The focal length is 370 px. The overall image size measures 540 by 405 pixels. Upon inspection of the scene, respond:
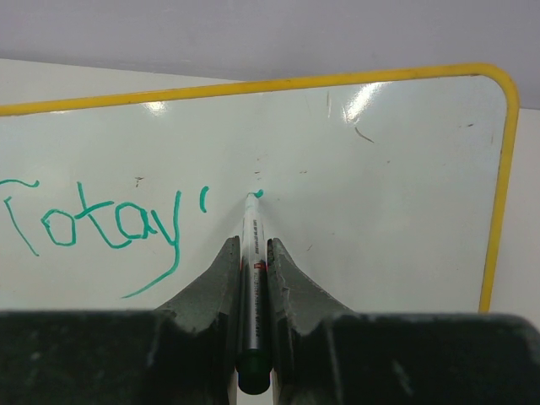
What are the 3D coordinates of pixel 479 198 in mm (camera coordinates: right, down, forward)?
(115, -2, 202)

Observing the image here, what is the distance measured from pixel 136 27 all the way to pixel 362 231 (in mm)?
530

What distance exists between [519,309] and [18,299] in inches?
17.24

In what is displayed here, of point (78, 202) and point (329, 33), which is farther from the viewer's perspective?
point (329, 33)

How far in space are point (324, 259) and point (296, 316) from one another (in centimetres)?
15.0

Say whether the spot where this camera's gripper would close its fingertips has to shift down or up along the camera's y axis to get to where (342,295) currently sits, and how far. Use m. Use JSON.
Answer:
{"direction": "down", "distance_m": 0.040}

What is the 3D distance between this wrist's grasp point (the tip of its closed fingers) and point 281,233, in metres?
0.069

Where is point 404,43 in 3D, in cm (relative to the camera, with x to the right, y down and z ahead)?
(18.4, -21.7, 50.1)

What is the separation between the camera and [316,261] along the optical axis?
221 millimetres

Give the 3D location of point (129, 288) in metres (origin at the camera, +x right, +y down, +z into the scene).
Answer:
(-0.094, 0.057, 0.240)

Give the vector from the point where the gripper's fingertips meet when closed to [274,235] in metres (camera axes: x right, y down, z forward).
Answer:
(0.009, 0.003, 0.069)

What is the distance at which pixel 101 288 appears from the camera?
0.242 metres

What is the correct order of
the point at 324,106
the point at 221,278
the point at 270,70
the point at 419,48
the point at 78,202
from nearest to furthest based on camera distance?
the point at 221,278 → the point at 324,106 → the point at 78,202 → the point at 419,48 → the point at 270,70

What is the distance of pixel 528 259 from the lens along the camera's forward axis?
15.36 inches

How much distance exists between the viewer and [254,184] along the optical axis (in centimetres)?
20.9

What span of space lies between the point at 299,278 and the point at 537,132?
533mm

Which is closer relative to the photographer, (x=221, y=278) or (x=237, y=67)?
(x=221, y=278)

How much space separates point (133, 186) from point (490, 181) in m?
0.201

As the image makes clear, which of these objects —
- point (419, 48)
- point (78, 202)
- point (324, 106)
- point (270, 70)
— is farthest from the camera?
point (270, 70)

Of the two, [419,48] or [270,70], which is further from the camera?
[270,70]

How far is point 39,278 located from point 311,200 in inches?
7.55

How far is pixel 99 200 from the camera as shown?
0.220m

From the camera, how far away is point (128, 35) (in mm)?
583

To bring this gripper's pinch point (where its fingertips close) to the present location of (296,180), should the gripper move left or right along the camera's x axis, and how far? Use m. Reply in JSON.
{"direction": "right", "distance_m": 0.021}

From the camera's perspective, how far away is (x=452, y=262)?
21.3 cm

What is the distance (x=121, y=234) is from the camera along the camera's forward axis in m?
0.227

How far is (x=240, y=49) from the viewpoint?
56.3cm
